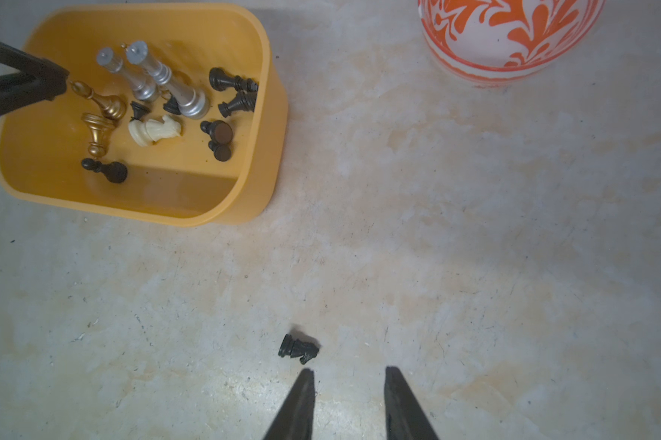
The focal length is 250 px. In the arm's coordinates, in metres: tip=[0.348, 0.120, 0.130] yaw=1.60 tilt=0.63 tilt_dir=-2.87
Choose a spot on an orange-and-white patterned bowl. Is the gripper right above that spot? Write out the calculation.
Orange-and-white patterned bowl: pixel (495, 35)
Where the gripper would land: (376, 312)
Gap right in the image ≈ 0.101 m
Gap up in the image ≈ 0.215 m
Image right, in the arm's axes = (cos(yaw), sin(yaw)) = (cos(1.60), sin(1.60)) = (-0.029, 1.000)
Image up, in the arm's axes = (-sin(yaw), cos(yaw)) = (-1.000, -0.029)
Move = gap right * image right + gap up * image up = 0.101 * (-0.029, 1.000) + 0.215 * (-1.000, -0.029) = (-0.218, 0.095) m
New position = tip + move = (0.348, 0.120) + (-0.218, 0.095) = (0.130, 0.215) m
Length of the move = sqrt((-0.218)^2 + 0.095^2) = 0.238 m
Lined up (within 0.02 m)? 0.238 >= 0.02, so no
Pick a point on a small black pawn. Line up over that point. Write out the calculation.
Small black pawn: pixel (113, 169)
Where the gripper would land: (376, 312)
Gap right in the image ≈ -0.265 m
Gap up in the image ≈ 0.125 m
Image right, in the arm's axes = (cos(yaw), sin(yaw)) = (cos(1.60), sin(1.60)) = (-0.029, 1.000)
Image up, in the arm's axes = (-sin(yaw), cos(yaw)) = (-1.000, -0.029)
Move = gap right * image right + gap up * image up = -0.265 * (-0.029, 1.000) + 0.125 * (-1.000, -0.029) = (-0.117, -0.269) m
New position = tip + move = (0.348, 0.120) + (-0.117, -0.269) = (0.231, -0.149) m
Length of the move = sqrt((-0.117)^2 + (-0.269)^2) = 0.293 m
Lined up before the move (within 0.02 m)? 0.293 >= 0.02, so no
